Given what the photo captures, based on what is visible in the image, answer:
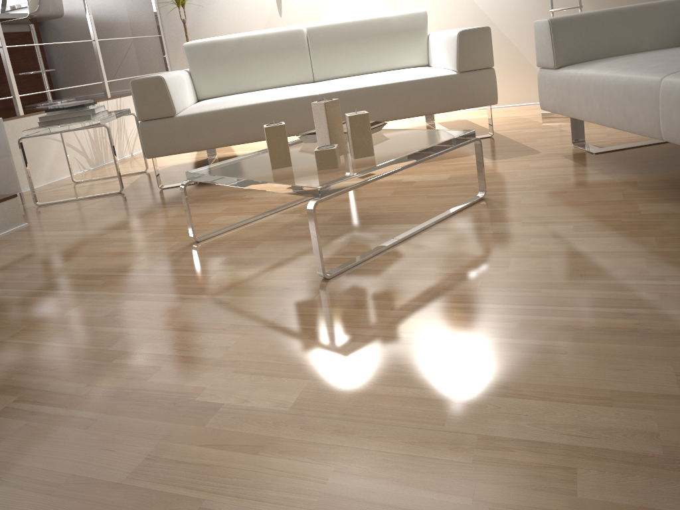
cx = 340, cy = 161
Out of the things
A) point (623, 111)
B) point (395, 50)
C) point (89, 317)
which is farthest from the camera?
point (395, 50)

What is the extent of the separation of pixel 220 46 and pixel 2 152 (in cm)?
129

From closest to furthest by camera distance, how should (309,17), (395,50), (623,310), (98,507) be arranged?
(98,507) < (623,310) < (395,50) < (309,17)

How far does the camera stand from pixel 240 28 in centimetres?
460

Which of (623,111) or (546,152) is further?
(546,152)

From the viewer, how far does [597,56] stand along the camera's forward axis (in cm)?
235

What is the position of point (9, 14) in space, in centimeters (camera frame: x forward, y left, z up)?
(494, 281, 125)

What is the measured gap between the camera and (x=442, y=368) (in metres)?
1.07

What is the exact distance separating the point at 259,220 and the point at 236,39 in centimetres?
158

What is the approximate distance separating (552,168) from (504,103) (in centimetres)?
180

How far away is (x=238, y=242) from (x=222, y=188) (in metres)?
0.90

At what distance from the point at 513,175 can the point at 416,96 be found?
0.76m

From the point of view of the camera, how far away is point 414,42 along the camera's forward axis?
3.43 m

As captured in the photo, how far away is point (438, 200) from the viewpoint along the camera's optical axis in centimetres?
210

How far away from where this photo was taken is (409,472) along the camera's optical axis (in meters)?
0.83

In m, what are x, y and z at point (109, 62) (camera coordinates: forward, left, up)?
(5.14, 2.04, 0.88)

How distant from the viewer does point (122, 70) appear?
5.10 metres

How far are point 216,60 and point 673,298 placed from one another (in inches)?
108

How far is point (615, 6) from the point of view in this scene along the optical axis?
364cm

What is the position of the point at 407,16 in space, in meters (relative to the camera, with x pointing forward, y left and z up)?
(3.45, -0.40, 0.86)

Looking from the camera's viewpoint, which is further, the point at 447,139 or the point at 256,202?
the point at 256,202

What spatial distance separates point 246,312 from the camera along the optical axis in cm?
143

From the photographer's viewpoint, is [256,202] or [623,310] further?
[256,202]
